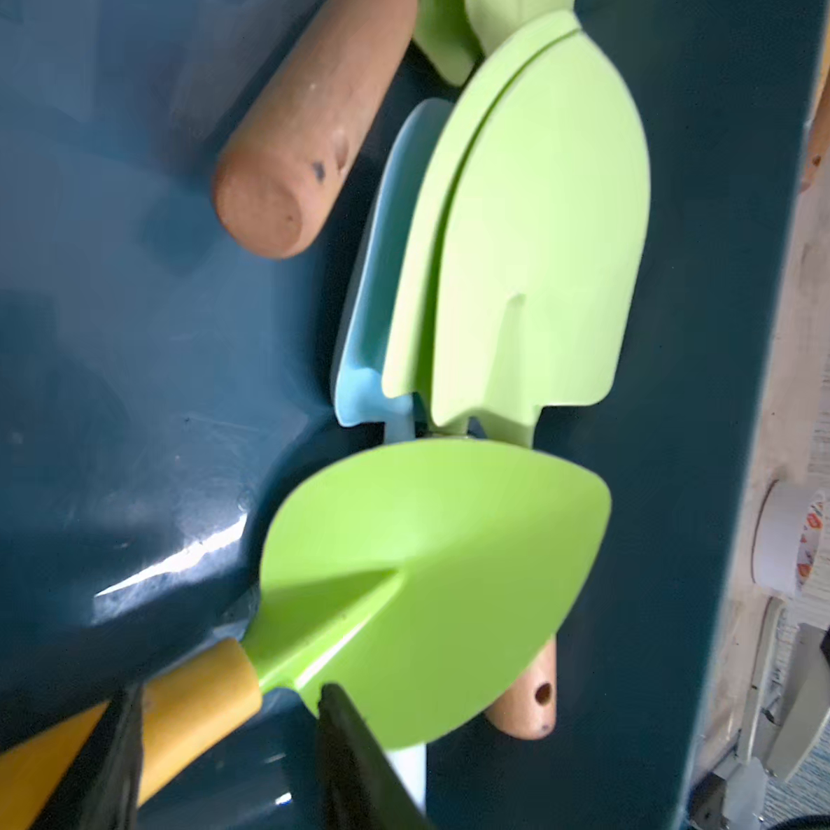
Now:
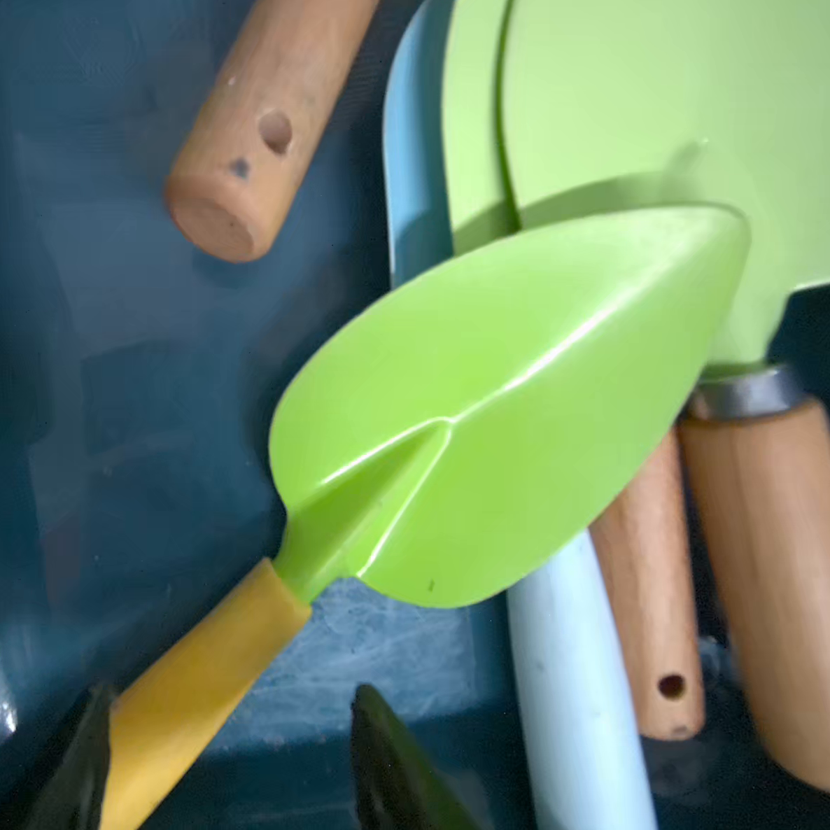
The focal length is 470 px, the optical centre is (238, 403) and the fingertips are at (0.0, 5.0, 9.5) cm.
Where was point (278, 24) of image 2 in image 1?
[350, 59]
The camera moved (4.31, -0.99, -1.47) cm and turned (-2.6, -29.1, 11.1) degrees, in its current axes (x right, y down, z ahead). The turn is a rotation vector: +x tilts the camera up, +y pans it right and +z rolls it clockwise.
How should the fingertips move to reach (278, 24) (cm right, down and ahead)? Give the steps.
Same point in image 1: (350, 59)
Lens distortion: small
With the camera's turn undone = (350, 59) rotated by (2.6, 29.1, -11.1) degrees = (571, -122)
Parallax in x = 571 - 278 = 293 px
Pixels from centre = 571 - 238 = 333 px
Depth = (focal length * move right - pixels from centre * move ahead) / parallax = (470 * 4.31 - 333 * (-1.47)) / 293 = (2025.7 - (-489.51)) / 293 = 2515.21 / 293 = 8.6 cm
Right of the camera: about 0.7 cm
Down from the camera: about -6.5 cm
From the fingertips = (right, down, depth) - fingertips = (0.7, -6.5, 8.6) - (0.0, 5.0, 9.5) = (0.7, -11.5, -0.9) cm
If I closed now, would that point be between the fingertips? no
